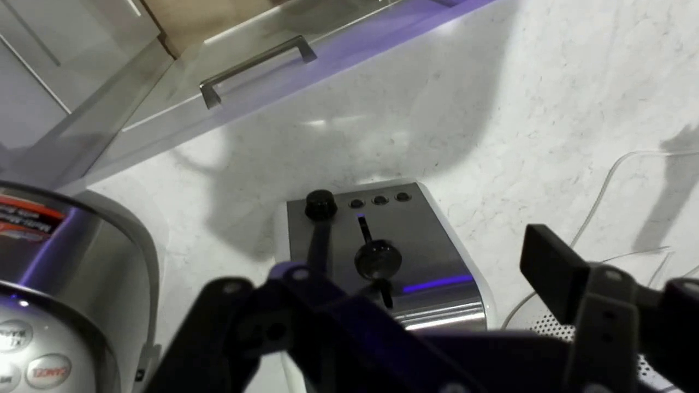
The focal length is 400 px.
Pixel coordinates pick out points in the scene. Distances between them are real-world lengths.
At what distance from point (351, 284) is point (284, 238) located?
0.081 m

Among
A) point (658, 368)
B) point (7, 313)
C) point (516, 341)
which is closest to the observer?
point (516, 341)

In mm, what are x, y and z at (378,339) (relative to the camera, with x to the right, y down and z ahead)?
(5, 30, 84)

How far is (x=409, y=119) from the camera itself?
1.273 ft

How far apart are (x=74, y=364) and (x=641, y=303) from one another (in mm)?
308

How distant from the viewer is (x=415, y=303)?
270mm

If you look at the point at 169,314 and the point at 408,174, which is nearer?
the point at 408,174

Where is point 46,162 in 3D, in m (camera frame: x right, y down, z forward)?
(-0.366, -0.042, 0.479)

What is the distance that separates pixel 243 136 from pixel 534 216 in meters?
0.354

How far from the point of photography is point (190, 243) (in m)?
0.415

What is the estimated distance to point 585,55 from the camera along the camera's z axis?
0.389 metres

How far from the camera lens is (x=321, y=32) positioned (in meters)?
0.604

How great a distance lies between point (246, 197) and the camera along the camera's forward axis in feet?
1.308

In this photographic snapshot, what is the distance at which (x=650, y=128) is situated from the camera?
0.449 meters

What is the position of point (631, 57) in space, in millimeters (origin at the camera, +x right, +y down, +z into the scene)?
(276, -139, 399)

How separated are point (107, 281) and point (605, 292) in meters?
0.327

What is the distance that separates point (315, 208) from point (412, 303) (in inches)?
4.87

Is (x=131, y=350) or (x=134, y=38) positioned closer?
(x=131, y=350)

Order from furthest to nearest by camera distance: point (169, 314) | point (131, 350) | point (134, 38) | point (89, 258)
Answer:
1. point (134, 38)
2. point (169, 314)
3. point (131, 350)
4. point (89, 258)

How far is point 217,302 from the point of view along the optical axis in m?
0.104

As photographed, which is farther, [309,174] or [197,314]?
[309,174]

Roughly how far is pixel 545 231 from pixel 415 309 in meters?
0.137

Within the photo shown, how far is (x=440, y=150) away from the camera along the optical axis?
0.414m
